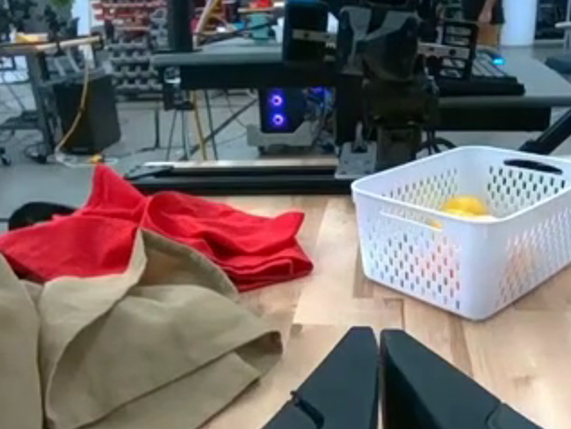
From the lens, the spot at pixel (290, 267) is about 50.8 cm away.
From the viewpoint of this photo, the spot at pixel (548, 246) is 42.4 cm away.
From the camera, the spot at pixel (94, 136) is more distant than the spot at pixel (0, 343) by 319.1 cm.
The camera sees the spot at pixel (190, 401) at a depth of 32.2 cm.
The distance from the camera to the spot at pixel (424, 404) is 7.1 cm.
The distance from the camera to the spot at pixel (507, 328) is 35.6 cm.
